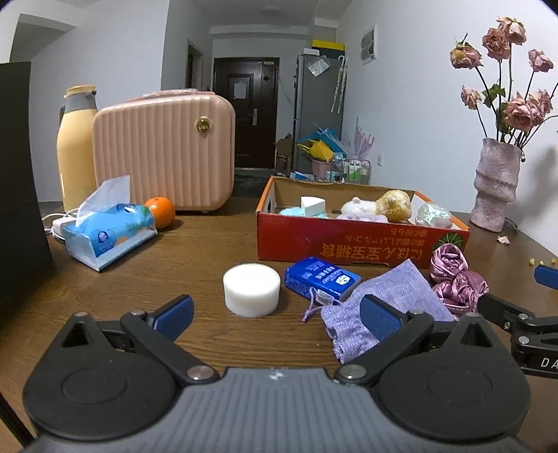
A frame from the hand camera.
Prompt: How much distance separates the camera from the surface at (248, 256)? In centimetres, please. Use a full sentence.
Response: The surface at (248, 256) sits 37.1cm from the camera.

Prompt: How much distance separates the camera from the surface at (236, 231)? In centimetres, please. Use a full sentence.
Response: The camera is separated from the surface at (236, 231) by 44.9cm.

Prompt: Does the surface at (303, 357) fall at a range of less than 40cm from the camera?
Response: Yes.

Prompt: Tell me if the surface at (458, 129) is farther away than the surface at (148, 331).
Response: Yes.

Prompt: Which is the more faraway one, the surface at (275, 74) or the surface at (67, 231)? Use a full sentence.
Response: Out of the surface at (275, 74) and the surface at (67, 231), the one further from the camera is the surface at (275, 74).

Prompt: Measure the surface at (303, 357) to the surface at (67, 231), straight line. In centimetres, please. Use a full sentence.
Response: The real-world distance between the surface at (303, 357) and the surface at (67, 231) is approximately 36.5cm.

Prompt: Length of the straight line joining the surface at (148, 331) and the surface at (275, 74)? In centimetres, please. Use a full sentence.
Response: The segment joining the surface at (148, 331) and the surface at (275, 74) has a length of 488.1cm.

